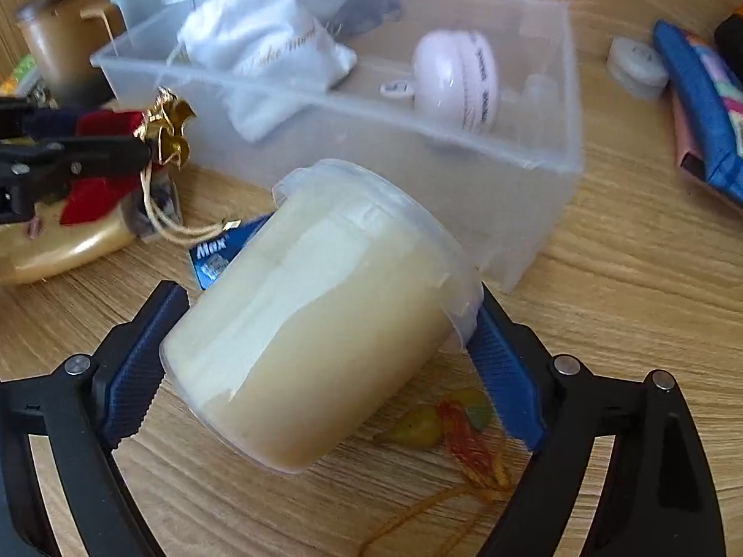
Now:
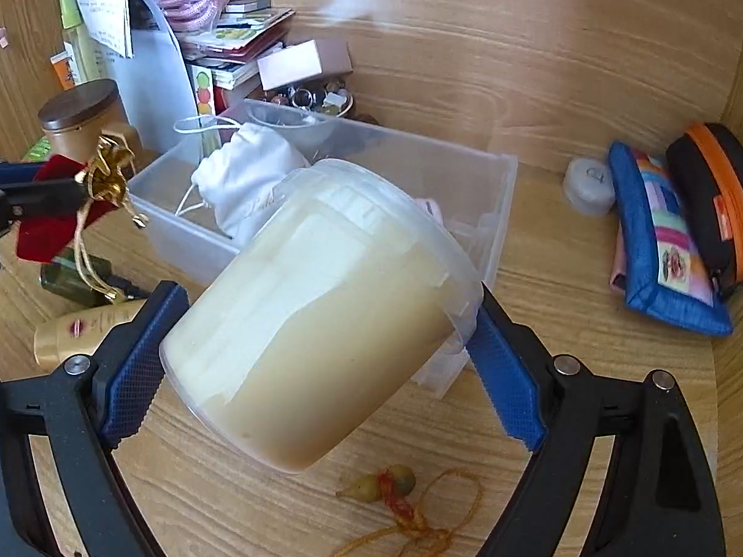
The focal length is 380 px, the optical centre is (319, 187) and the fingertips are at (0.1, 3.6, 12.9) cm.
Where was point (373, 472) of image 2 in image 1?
[428, 402]
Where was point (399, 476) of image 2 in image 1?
[467, 405]
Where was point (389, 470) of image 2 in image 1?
[451, 398]
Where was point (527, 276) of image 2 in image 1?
[588, 148]
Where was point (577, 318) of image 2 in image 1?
[651, 199]
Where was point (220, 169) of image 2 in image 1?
[211, 20]
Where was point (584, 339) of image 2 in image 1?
[664, 224]
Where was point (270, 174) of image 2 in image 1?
[272, 24]
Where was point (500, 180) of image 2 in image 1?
[547, 34]
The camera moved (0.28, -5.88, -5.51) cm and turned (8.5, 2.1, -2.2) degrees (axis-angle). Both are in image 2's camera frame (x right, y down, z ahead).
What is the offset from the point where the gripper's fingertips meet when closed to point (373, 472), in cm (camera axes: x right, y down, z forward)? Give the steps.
In image 1: (428, 402)
Lens distortion: large, but it mostly cancels out here
Without the rotation = (428, 402) rotated by (-8.5, -2.1, 2.2) degrees = (413, 485)
Parallax in x = 413 - 373 = 40 px
Pixels from centre = 413 - 319 = 94 px
Depth = (focal length * move right - pixels from centre * move ahead) / parallax = (380 * 0.28 - 94 * (-5.51)) / 40 = (106.4 - (-517.94)) / 40 = 624.34 / 40 = 15.6 cm
Right of the camera ~ 2.8 cm
Down from the camera ~ 14.9 cm
Offset = (right, down, depth) - fingertips = (2.8, 14.9, 15.6) - (0.1, 3.6, 12.9) = (2.7, 11.3, 2.7) cm
If I closed now, would that point be between the fingertips? no
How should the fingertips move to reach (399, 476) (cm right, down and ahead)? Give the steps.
In image 1: (467, 405)
Lens distortion: large, but it mostly cancels out here
Without the rotation = (467, 405) rotated by (-8.5, -2.1, 2.2) degrees = (456, 490)
Parallax in x = 456 - 399 = 57 px
Pixels from centre = 456 - 319 = 137 px
Depth = (focal length * move right - pixels from centre * move ahead) / parallax = (380 * 0.28 - 137 * (-5.51)) / 57 = (106.4 - (-754.87)) / 57 = 861.27 / 57 = 15.1 cm
Right of the camera ~ 4.1 cm
Down from the camera ~ 14.9 cm
Offset = (right, down, depth) - fingertips = (4.1, 14.9, 15.1) - (0.1, 3.6, 12.9) = (4.0, 11.3, 2.2) cm
If I closed now, would that point be between the fingertips? no
